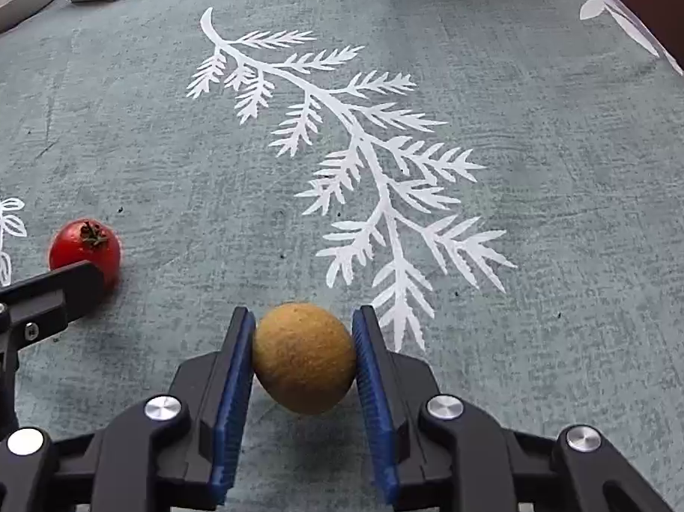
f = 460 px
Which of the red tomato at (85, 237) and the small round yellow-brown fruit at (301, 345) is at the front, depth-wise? small round yellow-brown fruit
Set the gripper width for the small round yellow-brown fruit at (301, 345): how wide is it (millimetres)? 28
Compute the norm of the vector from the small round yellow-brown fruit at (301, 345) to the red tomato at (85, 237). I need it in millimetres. 94
